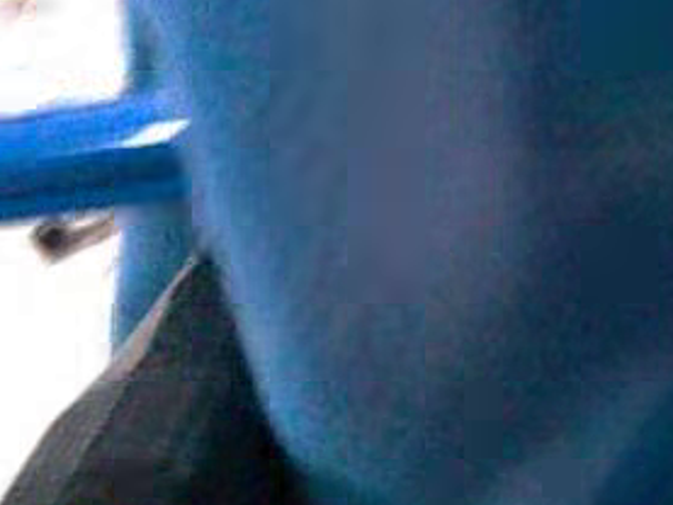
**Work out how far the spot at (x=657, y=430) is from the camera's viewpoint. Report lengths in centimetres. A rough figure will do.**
about 9 cm

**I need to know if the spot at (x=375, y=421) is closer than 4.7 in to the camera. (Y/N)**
Y

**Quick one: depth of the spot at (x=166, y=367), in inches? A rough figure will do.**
about 3 in

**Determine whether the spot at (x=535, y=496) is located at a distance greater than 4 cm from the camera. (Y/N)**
Y

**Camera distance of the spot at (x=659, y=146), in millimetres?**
about 72 mm

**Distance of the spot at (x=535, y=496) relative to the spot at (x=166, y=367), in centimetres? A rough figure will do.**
about 4 cm

